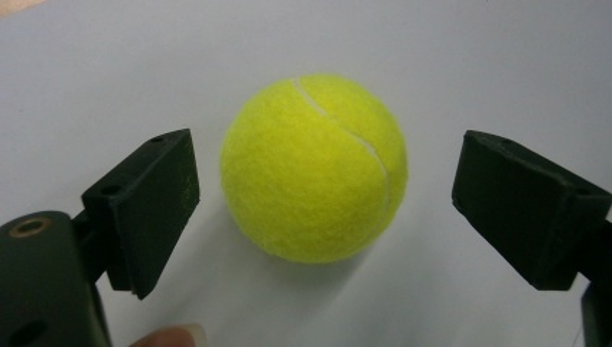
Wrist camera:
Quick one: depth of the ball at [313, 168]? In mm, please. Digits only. 85
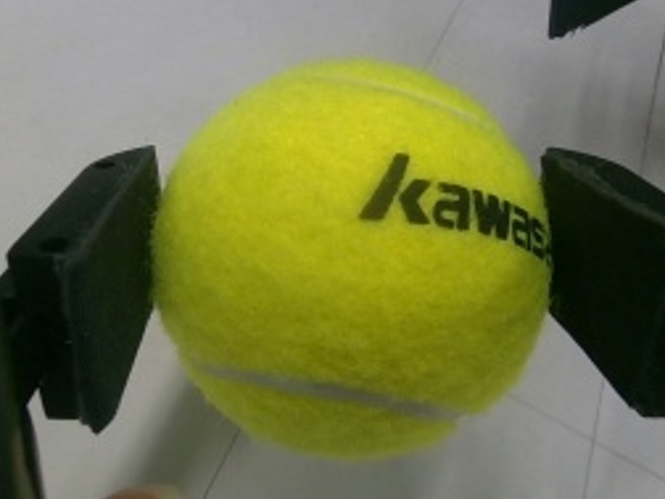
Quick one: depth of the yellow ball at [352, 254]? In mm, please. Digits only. 63
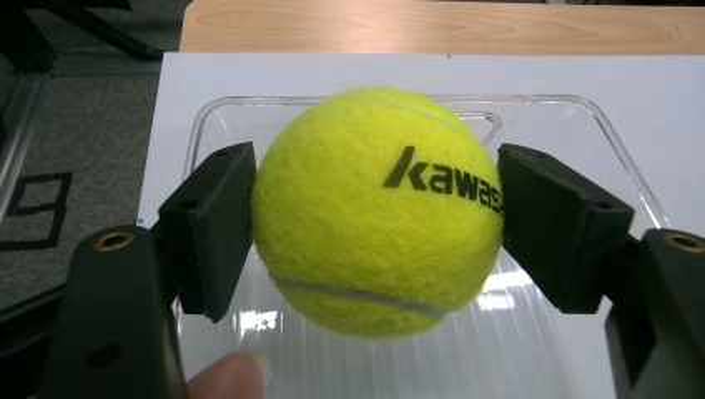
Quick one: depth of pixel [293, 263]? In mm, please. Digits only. 70
